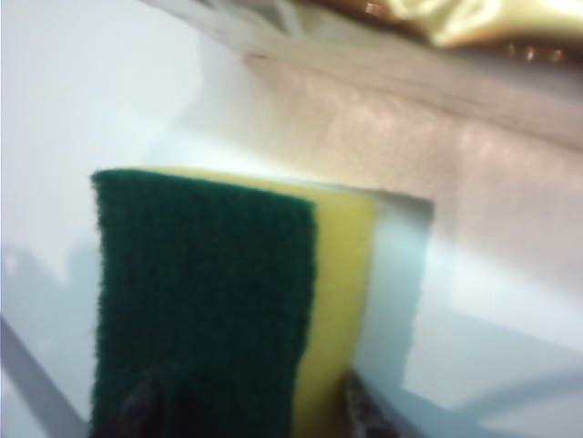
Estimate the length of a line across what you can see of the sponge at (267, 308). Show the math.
Physical size ~ 6.7 cm
Edges: (101, 295), (359, 316)
Size in the image = sqrt((359 - 101)**2 + (316 - 295)**2) = 259 px
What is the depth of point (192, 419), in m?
0.095
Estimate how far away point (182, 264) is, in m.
0.094
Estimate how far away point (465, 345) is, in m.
0.084
